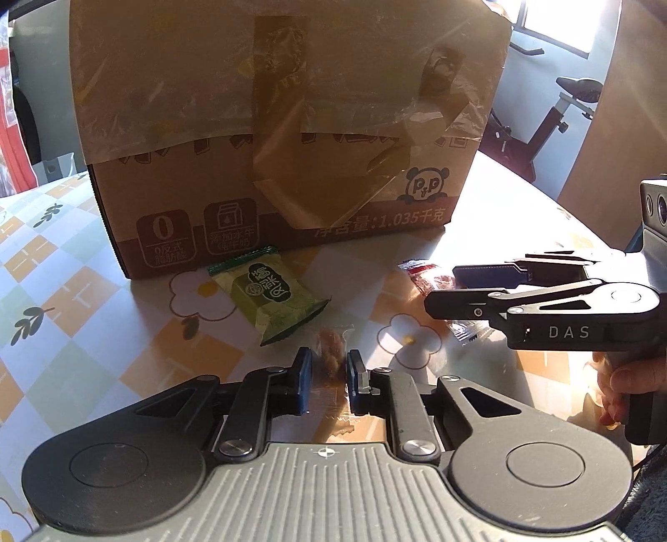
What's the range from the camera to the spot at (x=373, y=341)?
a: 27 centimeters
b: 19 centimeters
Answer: b: 19 centimeters
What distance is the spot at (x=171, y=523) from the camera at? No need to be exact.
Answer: 4 centimeters.
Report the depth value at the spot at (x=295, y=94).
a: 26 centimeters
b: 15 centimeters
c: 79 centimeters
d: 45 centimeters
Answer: b: 15 centimeters
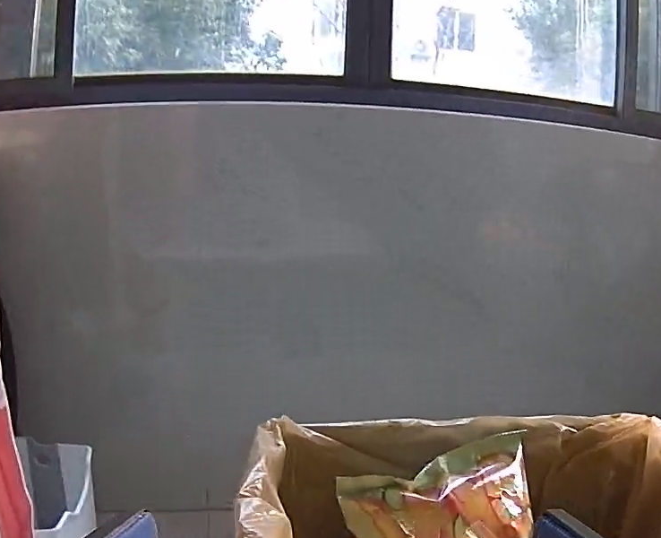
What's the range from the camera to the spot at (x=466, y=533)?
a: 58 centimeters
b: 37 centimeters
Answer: b: 37 centimeters
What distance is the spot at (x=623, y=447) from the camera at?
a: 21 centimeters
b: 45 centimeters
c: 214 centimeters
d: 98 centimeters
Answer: b: 45 centimeters
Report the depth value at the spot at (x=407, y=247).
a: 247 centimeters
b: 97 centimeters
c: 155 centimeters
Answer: c: 155 centimeters
